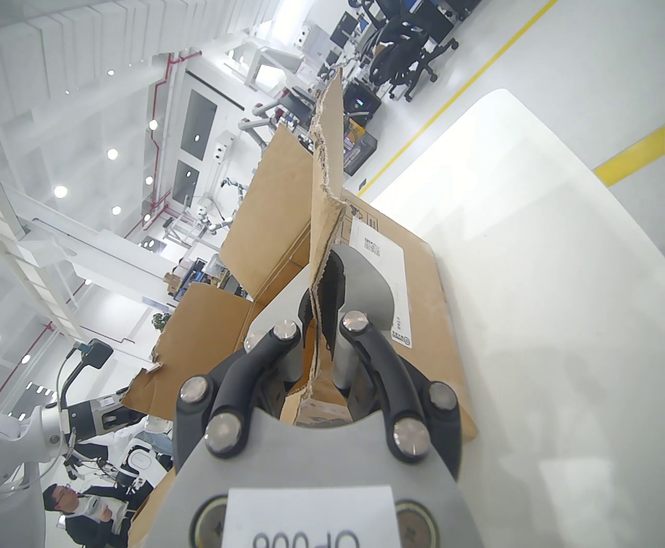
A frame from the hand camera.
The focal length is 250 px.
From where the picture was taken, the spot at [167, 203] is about 6.02 metres away.
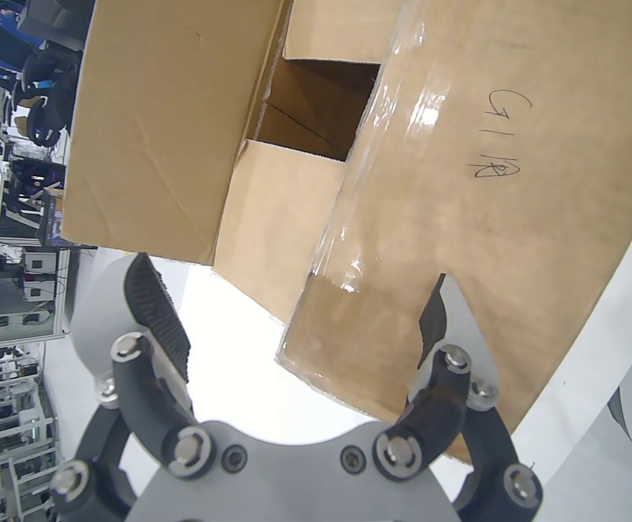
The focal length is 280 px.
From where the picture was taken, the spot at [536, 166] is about 0.12 metres away.
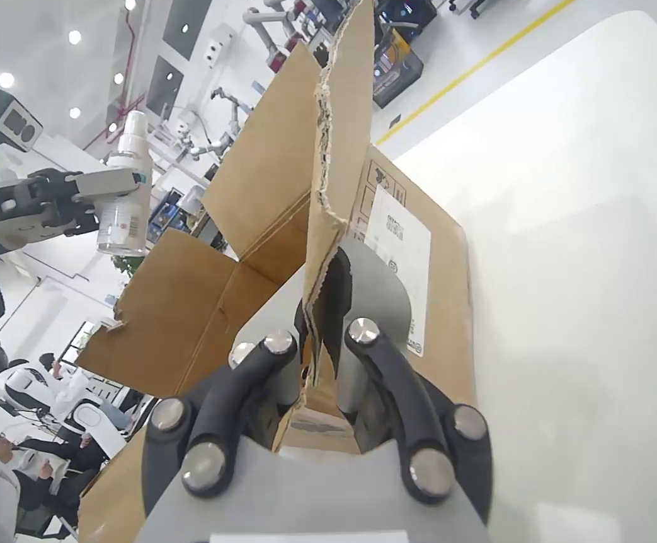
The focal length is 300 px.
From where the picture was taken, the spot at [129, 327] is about 0.34 metres away.
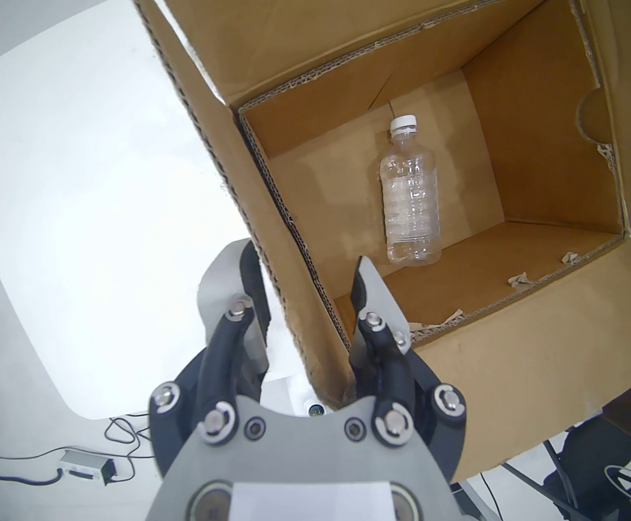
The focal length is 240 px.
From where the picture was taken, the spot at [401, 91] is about 0.28 metres away.
